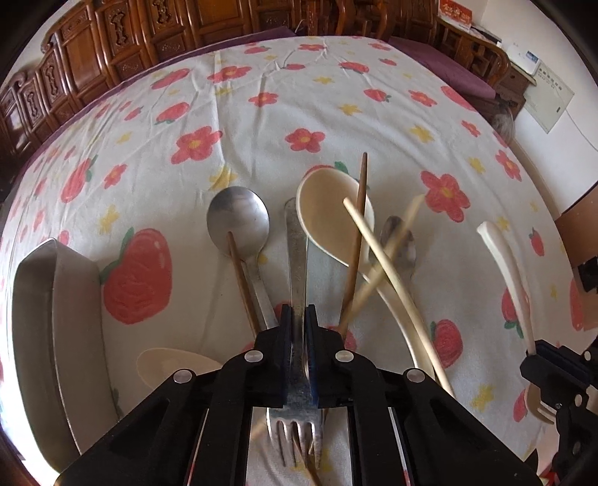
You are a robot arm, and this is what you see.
The surface at (159, 423) appears at a camera distance of 4.7 cm.
The surface at (113, 348) lies at a distance from the surface at (159, 423) of about 12.9 cm.
The surface at (224, 301) and the surface at (190, 311) are 2.5 cm apart.
Along the camera's viewing axis, the surface at (190, 311) is 13.7 cm out.
The z-distance from the camera to the surface at (250, 150) is 18.8 cm.
The camera depth at the surface at (327, 261) is 15.0 cm.
Of the pair the surface at (138, 90) and the surface at (113, 348), the one farther out is the surface at (138, 90).
